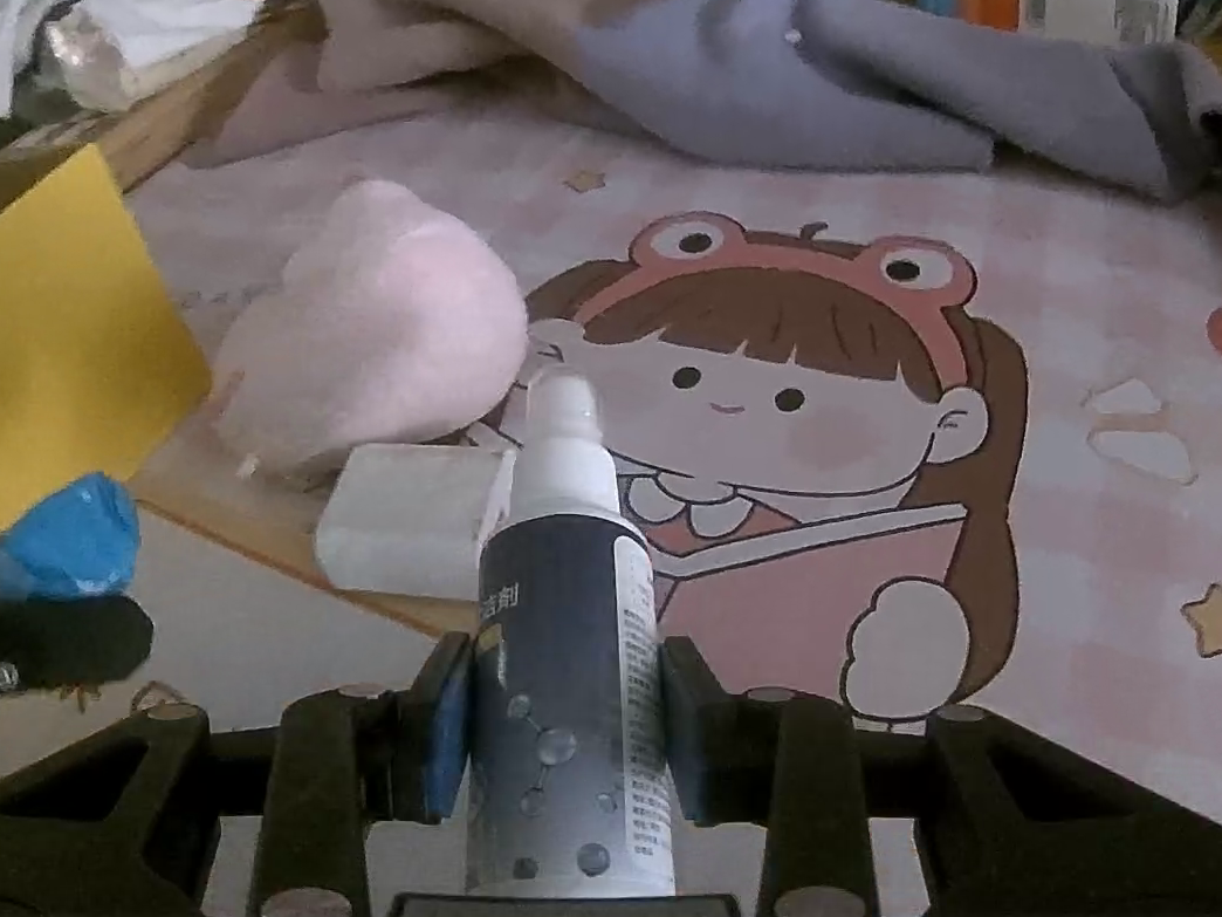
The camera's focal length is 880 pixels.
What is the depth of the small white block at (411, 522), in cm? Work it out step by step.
Actual span ≈ 4.5 cm
Edge pixels: (405, 594), (418, 445)
Apparent span = sqrt((418 - 405)^2 + (594 - 445)^2) = 150 px
Depth = focal length * actual span / apparent span = 880 * 4.5 / 150 = 26.4 cm
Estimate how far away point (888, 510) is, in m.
0.248
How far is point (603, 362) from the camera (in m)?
0.319
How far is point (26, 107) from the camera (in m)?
0.666
